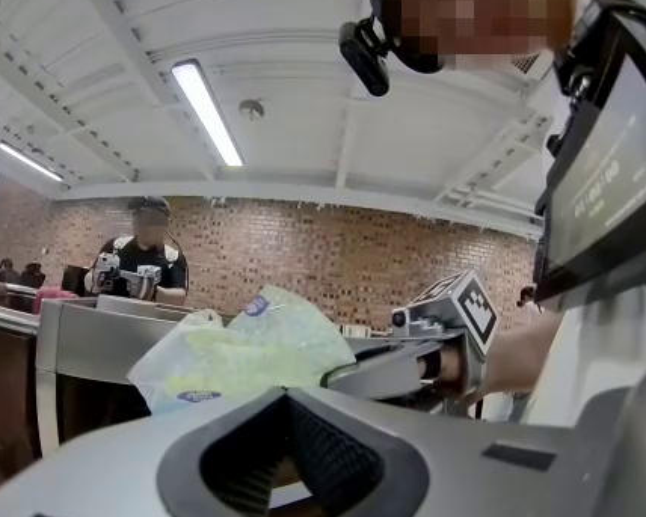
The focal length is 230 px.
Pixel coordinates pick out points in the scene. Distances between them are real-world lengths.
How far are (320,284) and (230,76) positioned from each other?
2.130 meters

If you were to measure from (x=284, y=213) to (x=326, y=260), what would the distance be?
73.7 cm

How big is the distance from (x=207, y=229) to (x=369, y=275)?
1.950 meters

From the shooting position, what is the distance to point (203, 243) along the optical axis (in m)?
2.427

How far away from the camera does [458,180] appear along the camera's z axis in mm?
2172

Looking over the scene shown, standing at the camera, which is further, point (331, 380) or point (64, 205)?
point (64, 205)

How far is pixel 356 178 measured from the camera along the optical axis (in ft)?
9.117

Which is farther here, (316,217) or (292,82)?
(316,217)

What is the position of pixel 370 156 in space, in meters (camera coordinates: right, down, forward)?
(0.525, -1.080, 2.369)

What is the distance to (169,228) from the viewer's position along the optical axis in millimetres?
2416

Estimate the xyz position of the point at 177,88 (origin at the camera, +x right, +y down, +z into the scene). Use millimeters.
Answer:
(-1162, -1534, 1471)

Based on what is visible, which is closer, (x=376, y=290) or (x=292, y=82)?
(x=292, y=82)

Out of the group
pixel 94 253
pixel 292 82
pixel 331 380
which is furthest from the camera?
pixel 94 253

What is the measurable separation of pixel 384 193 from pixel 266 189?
4.651ft

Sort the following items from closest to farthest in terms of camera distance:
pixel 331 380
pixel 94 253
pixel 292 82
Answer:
pixel 331 380 → pixel 292 82 → pixel 94 253

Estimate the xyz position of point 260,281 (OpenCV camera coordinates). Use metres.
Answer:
(-0.679, 0.246, 2.410)

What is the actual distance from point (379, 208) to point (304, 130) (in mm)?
1235

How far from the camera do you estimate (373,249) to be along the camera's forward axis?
262.5 cm

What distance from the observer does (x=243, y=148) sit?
230.5 centimetres

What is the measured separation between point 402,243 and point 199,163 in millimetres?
2498

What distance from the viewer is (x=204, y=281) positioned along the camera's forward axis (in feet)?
7.632

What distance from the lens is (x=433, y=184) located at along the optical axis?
8.921 feet

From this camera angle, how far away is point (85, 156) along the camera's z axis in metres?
1.909
